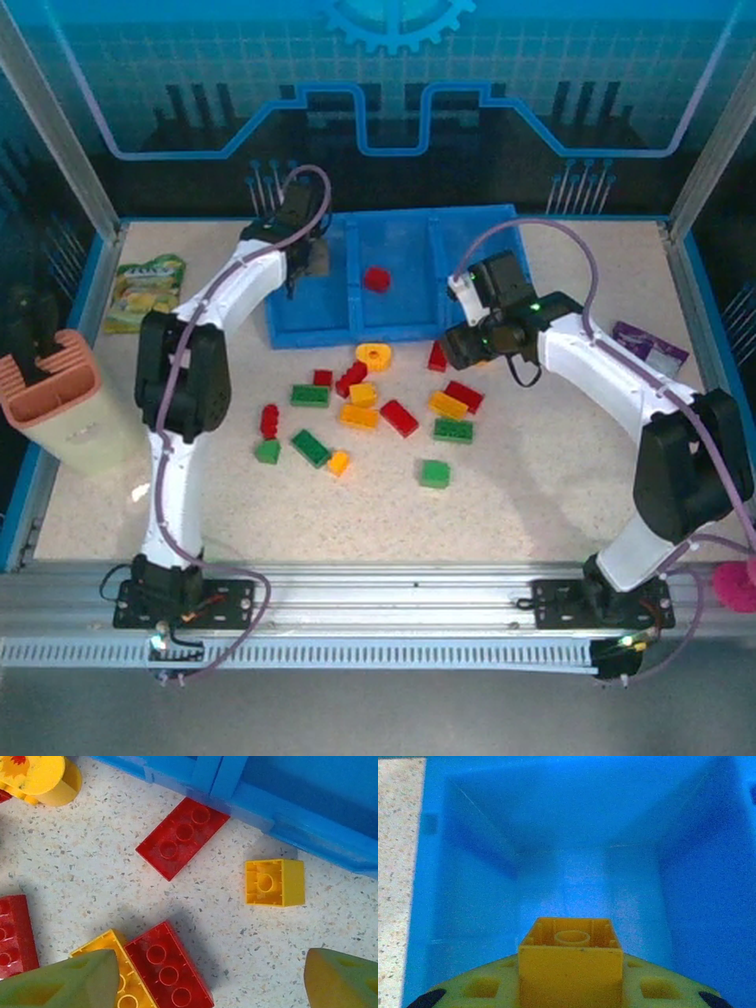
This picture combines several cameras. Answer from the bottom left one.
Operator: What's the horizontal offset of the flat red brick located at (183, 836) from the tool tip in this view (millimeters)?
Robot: 18mm to the left
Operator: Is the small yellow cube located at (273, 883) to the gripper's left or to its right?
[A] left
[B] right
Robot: B
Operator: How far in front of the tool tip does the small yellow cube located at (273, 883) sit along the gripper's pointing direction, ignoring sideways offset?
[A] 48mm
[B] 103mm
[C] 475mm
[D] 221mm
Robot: B
